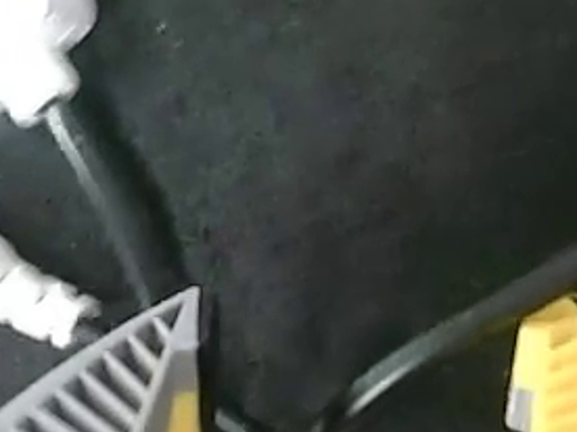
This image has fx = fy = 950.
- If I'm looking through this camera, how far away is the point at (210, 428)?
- 15.1cm
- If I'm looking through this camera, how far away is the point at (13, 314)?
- 14.7cm
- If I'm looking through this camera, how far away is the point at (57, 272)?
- 16.0cm
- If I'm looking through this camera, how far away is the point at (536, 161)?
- 13.3cm
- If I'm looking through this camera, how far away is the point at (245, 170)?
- 14.7cm
